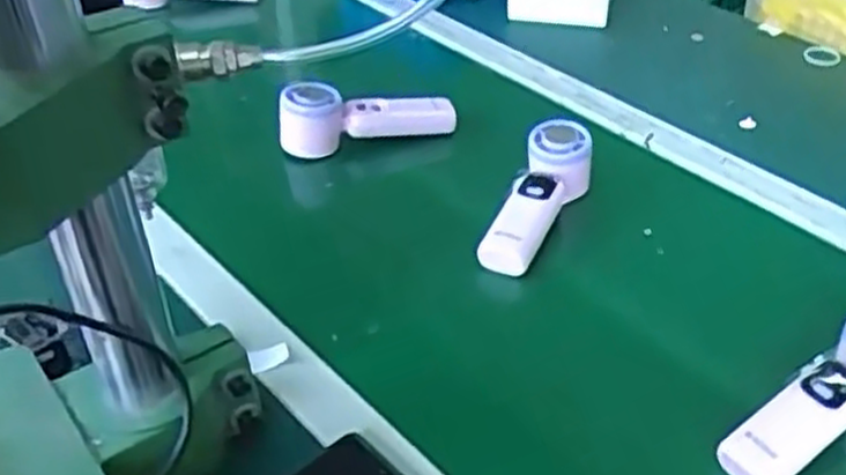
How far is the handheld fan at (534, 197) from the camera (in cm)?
76.1
